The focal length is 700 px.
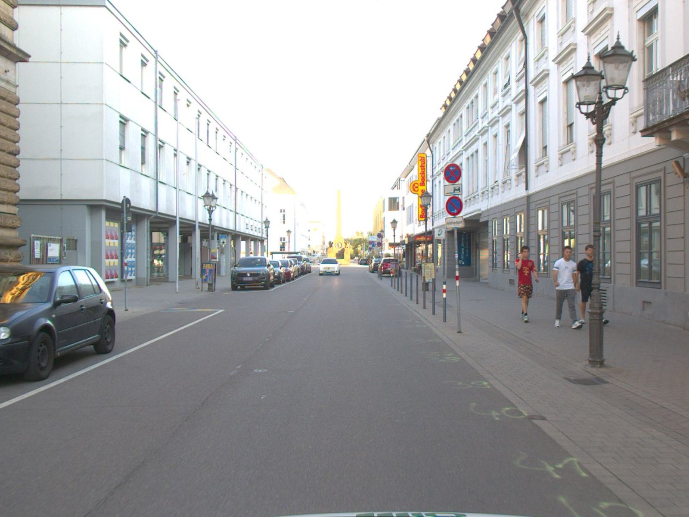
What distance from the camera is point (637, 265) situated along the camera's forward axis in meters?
17.1

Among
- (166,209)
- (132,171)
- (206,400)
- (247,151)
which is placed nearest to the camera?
(206,400)

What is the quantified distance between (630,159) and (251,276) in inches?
779

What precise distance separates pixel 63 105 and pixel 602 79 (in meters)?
24.5

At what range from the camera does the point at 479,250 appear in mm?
48159

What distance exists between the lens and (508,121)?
1219 inches

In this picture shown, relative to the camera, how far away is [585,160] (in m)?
20.8

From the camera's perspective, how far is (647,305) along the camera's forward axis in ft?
54.5

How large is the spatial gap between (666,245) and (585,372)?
23.5ft

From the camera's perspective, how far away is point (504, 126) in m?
32.0

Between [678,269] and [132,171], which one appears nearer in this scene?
[678,269]

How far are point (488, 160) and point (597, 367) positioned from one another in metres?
26.6

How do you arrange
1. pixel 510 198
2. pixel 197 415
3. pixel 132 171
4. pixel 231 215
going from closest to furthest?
pixel 197 415 → pixel 510 198 → pixel 132 171 → pixel 231 215

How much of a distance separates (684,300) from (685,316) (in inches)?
12.8

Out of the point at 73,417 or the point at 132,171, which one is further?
the point at 132,171

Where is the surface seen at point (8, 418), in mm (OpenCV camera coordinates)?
(-3277, 1494, 6958)

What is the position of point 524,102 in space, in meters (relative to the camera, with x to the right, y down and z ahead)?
(7.39, -6.08, 28.18)

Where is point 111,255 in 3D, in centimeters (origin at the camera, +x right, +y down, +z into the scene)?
(-1045, -14, 3170)

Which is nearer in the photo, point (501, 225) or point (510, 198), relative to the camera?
point (510, 198)

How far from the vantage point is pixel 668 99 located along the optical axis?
13.6 metres

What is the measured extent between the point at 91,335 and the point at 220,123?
1803 inches

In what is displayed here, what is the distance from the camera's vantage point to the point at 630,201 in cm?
1758

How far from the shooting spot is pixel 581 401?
760 cm
